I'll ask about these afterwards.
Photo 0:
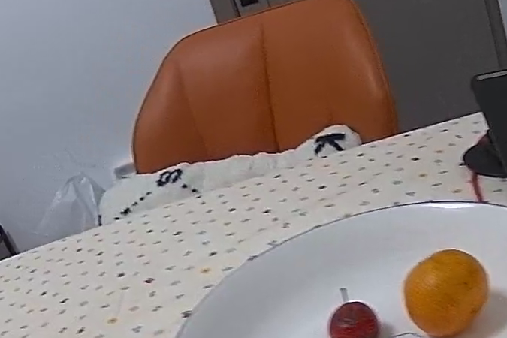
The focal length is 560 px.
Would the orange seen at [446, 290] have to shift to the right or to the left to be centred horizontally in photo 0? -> left
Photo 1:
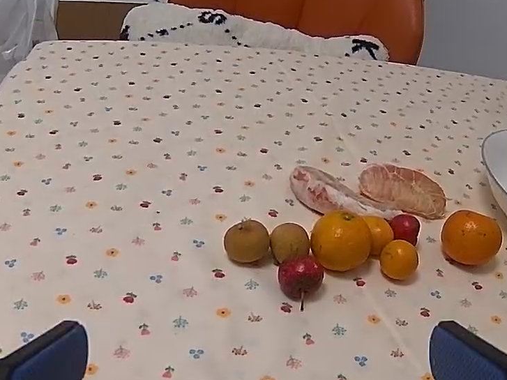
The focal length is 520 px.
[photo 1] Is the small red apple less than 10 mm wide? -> nope
